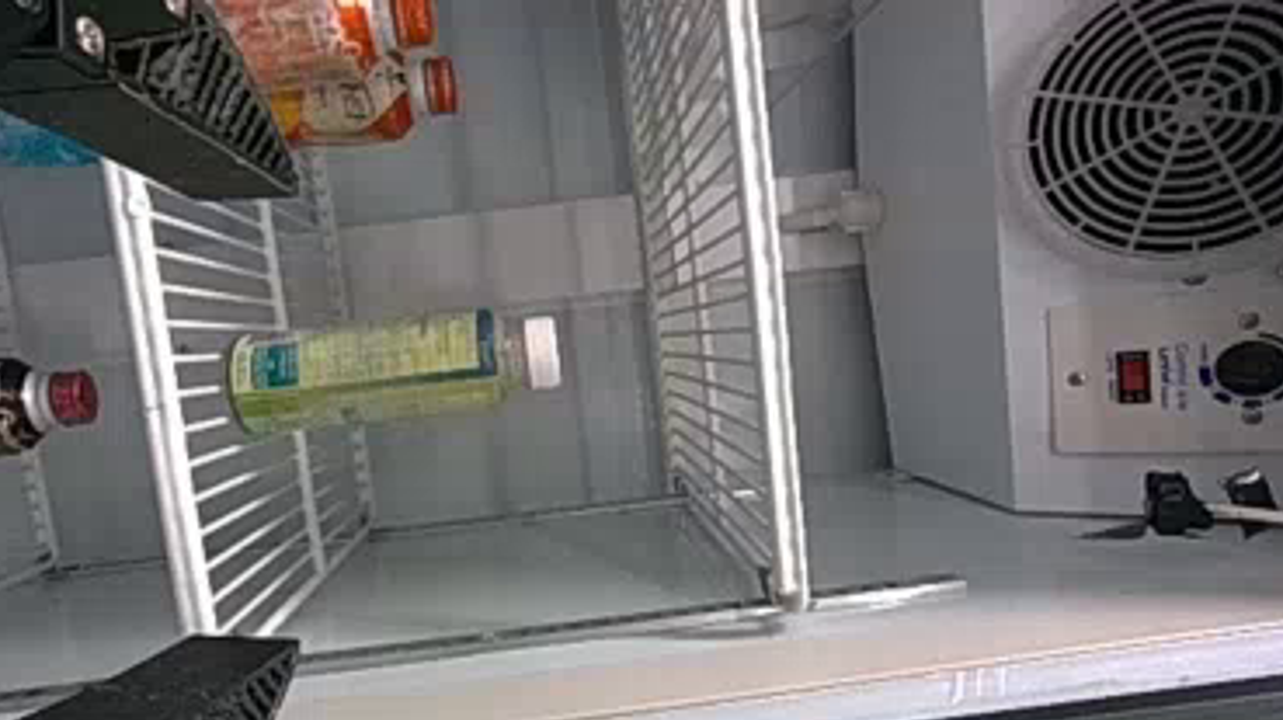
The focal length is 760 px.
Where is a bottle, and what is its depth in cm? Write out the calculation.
Location: (422, 366)
Opposite edges: (232, 390), (557, 349)
Apparent span = √((557 - 232)² + (390 - 349)²) = 328 px
Real span ≈ 17.3 cm
Depth = focal length × real span / apparent span = 760 × 17.3 / 328 = 40.1 cm
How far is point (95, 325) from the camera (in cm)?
65.7
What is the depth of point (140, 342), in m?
0.334
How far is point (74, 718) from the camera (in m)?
0.130
